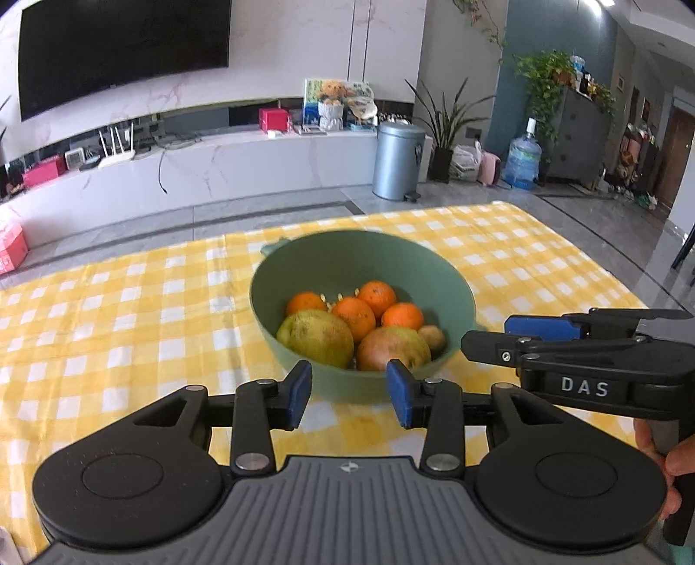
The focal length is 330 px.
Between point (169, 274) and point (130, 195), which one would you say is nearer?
point (169, 274)

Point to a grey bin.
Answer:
[397, 159]

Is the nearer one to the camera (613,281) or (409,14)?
(613,281)

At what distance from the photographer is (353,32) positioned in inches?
56.21

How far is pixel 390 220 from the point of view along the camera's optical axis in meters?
0.559

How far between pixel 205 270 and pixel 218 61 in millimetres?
1425

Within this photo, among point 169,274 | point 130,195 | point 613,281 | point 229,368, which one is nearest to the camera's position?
point 229,368

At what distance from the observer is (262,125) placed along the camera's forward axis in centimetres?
159.6

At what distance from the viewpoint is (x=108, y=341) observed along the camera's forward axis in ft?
0.951

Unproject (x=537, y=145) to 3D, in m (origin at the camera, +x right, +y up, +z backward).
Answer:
(1.479, 1.131, -2.047)

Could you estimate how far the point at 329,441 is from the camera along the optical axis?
24.1 cm

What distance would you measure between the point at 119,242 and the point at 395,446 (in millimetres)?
1466

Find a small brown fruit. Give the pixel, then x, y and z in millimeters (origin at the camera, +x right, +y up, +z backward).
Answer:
(433, 338), at (76, -43, -284)

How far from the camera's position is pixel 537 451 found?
0.056 m

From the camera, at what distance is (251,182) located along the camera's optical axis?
60.49 inches

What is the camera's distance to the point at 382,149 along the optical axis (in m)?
1.567

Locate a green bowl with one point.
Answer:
(347,238)

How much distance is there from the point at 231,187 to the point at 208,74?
652 millimetres

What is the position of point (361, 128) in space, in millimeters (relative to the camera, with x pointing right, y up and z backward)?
(71, 927, -1699)

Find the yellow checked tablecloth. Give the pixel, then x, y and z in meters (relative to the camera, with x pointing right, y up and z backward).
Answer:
(108, 313), at (-0.298, -0.029, -0.321)

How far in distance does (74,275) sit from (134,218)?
1.219 m
